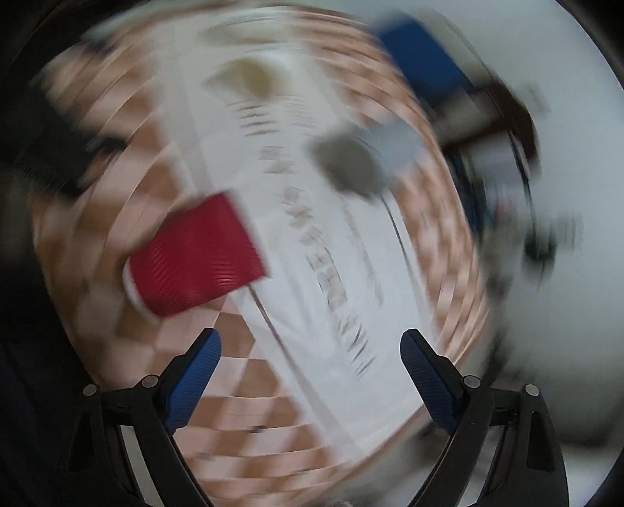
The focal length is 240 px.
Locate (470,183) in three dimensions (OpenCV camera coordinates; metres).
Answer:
(1.241, -0.626, 1.470)

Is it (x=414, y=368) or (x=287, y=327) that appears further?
(x=287, y=327)

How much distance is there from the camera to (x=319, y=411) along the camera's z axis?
0.867ft

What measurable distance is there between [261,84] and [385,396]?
476mm

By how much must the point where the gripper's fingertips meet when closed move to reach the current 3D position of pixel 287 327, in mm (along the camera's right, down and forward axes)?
(-26, 32, 122)

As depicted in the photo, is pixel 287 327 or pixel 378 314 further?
pixel 378 314

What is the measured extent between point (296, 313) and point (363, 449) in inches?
10.58

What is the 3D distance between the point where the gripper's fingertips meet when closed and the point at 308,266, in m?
0.139

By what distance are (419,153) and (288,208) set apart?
18.5cm

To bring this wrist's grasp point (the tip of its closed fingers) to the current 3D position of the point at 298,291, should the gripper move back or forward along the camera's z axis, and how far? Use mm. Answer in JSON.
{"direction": "forward", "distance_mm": 129}

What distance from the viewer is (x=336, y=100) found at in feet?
0.961

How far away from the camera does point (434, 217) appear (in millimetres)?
369

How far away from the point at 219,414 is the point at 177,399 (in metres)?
0.195

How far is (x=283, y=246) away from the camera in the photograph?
9.96 inches

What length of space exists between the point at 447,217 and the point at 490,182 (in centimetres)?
152.8

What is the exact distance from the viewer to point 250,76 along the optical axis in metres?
0.233

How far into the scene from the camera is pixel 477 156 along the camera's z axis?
5.006 ft

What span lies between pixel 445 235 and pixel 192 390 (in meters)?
0.435

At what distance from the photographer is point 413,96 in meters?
0.379

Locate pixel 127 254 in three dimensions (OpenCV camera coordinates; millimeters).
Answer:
(-175, -10, 181)

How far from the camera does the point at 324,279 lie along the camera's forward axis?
27.2 centimetres

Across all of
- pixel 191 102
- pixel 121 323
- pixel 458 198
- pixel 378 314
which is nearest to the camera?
pixel 121 323

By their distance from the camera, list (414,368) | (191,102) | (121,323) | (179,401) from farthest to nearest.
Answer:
(191,102) → (121,323) → (414,368) → (179,401)

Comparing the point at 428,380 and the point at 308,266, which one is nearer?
the point at 428,380

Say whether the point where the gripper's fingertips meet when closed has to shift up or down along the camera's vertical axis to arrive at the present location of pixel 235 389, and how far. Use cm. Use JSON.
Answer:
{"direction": "down", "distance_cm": 9.7}

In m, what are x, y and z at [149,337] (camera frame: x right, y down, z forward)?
(-0.156, 0.071, 0.187)

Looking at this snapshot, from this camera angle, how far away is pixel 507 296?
1.863 meters
